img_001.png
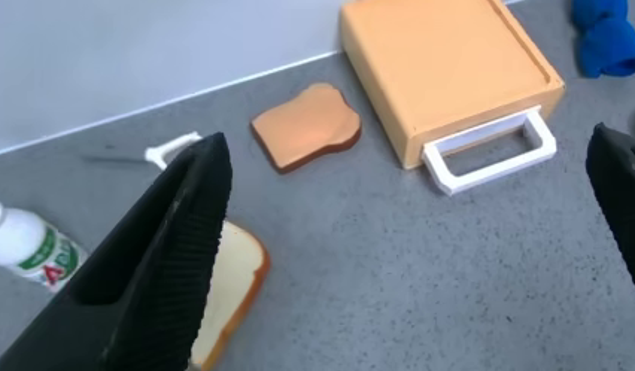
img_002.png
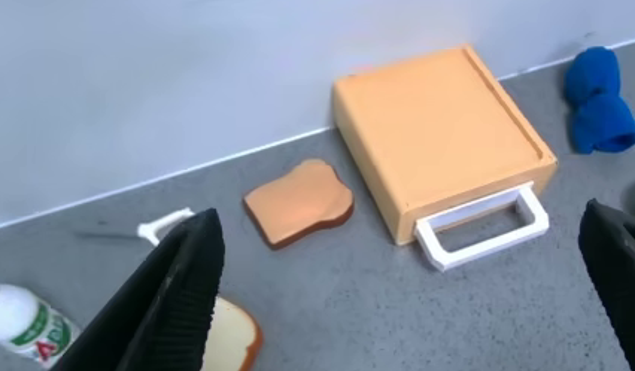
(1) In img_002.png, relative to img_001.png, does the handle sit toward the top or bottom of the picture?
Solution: Bottom
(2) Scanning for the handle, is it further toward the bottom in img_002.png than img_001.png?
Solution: Yes
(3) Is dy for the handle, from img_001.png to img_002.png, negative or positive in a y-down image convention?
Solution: Positive
